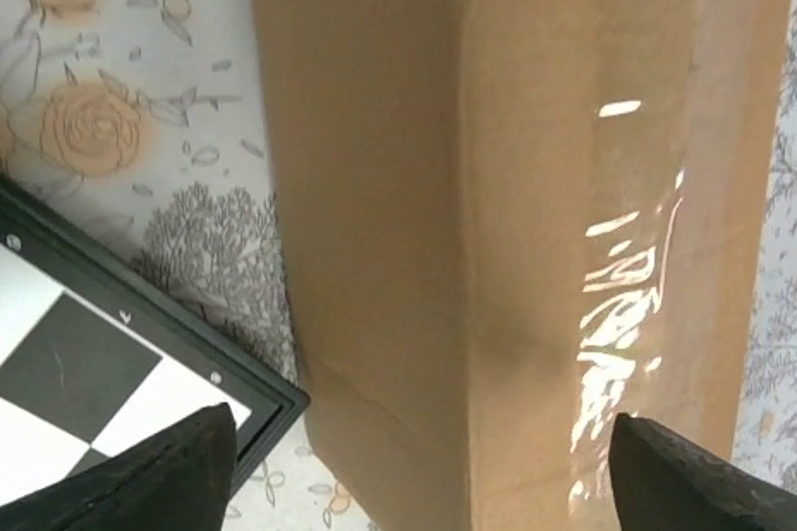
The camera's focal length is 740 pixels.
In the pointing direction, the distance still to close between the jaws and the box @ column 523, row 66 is 46 mm.
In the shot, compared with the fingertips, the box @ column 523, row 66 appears higher.
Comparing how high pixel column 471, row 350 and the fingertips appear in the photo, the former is higher.
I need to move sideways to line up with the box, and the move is 19 mm to the right.
